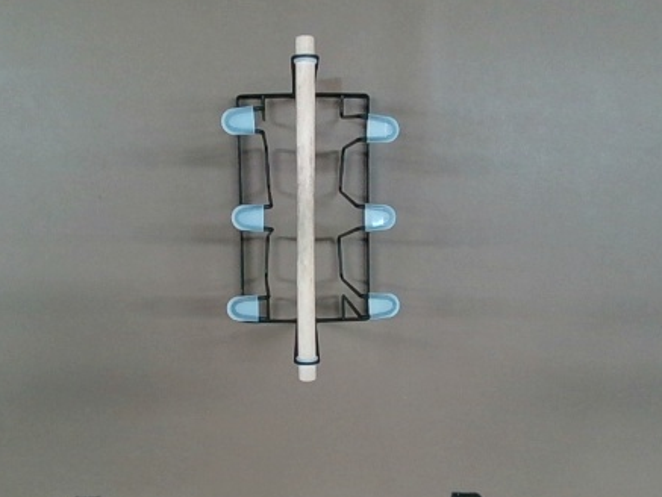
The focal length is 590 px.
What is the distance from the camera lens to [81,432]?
61.6cm

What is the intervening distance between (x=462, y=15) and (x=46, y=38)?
1.349ft

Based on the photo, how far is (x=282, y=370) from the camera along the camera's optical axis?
2.037 ft

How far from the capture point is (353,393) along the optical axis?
627mm

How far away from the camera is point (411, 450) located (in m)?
0.64

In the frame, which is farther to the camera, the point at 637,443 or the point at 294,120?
the point at 637,443

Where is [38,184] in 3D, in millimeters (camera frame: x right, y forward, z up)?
(-297, 591, 65)

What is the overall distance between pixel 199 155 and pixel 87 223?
0.14 metres

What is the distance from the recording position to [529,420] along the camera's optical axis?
0.64m

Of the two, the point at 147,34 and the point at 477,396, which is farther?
the point at 477,396

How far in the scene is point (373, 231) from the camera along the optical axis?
0.61m

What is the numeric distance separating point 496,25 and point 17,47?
47.4 cm

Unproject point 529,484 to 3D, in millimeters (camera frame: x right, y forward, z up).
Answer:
(222, 646, -264)

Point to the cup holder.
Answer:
(309, 225)

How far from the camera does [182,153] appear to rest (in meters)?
0.60

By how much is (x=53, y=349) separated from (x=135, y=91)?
0.921ft

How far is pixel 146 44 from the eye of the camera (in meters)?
0.58

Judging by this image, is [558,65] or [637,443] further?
[637,443]
